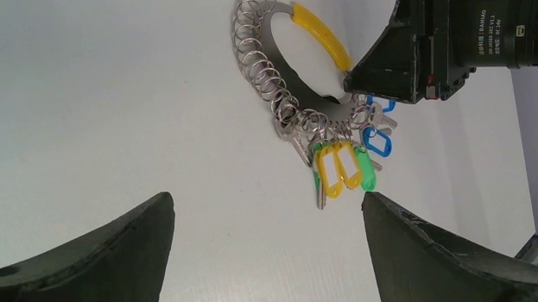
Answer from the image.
To be horizontally centred in the photo, the yellow-tagged key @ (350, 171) would need to move left.
On the horizontal axis of the image, the gripper is positioned relative to the yellow curved grip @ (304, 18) on the left.
In image terms, the vertical direction the yellow curved grip must move to reach the yellow-tagged key is down.
